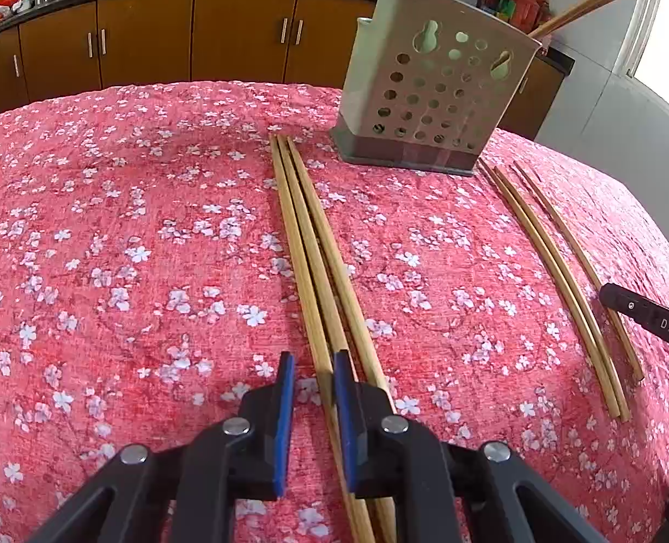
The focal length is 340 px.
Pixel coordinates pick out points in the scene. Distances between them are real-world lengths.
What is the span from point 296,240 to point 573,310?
196mm

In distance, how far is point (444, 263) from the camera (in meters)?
0.191

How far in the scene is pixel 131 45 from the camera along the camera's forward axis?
33.96 inches

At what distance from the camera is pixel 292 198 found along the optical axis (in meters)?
0.195

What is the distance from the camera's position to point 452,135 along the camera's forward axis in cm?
24.2

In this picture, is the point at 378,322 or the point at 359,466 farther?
the point at 378,322

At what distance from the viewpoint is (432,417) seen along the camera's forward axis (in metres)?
0.129

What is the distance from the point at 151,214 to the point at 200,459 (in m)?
0.151

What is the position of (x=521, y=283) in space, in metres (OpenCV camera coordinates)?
(0.125, 0.007, 0.199)

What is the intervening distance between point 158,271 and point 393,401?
123 mm

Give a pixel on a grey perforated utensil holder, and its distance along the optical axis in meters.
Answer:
(431, 94), 0.209 meters

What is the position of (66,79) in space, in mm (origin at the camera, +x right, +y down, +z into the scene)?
(-1040, -780, 832)

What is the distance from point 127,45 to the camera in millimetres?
855

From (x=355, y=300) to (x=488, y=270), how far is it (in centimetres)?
10.0

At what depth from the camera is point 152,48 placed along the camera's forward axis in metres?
0.904

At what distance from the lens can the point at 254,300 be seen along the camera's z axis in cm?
14.8

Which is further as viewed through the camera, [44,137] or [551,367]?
[44,137]

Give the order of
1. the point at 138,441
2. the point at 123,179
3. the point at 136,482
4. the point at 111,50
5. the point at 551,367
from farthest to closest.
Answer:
the point at 111,50 → the point at 123,179 → the point at 551,367 → the point at 138,441 → the point at 136,482

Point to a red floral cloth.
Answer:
(98, 252)
